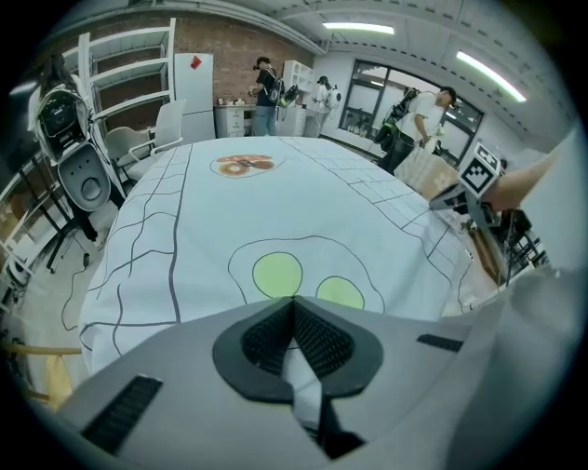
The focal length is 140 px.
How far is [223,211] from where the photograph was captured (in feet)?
0.547

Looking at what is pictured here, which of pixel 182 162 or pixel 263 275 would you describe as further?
pixel 182 162

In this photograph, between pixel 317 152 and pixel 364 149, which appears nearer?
pixel 317 152

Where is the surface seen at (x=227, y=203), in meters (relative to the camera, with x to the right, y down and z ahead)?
(-0.091, -0.043, 0.178)

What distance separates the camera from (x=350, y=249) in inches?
6.23

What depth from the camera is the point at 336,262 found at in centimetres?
14.6

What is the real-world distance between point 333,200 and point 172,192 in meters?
0.261

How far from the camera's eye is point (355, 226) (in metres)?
0.186

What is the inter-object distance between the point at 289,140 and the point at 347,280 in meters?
0.492

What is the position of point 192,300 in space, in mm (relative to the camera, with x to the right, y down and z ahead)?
(-83, 54, 94)

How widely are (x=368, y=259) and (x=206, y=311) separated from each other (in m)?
0.178

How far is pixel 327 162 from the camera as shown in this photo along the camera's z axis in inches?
13.10

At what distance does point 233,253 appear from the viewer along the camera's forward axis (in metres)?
0.132

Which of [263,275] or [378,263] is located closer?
[263,275]

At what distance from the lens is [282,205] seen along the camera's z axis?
0.191m

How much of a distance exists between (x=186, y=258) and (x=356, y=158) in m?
0.511

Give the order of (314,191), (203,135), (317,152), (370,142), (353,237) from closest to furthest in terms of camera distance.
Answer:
(353,237)
(314,191)
(317,152)
(203,135)
(370,142)

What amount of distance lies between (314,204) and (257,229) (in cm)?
9.4

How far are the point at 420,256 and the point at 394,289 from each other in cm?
8.8

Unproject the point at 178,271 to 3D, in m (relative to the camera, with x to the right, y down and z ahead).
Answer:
(-0.107, 0.035, 0.106)

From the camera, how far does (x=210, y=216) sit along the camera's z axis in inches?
6.21

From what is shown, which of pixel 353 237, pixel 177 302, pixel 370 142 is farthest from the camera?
pixel 370 142

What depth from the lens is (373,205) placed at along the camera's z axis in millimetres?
232
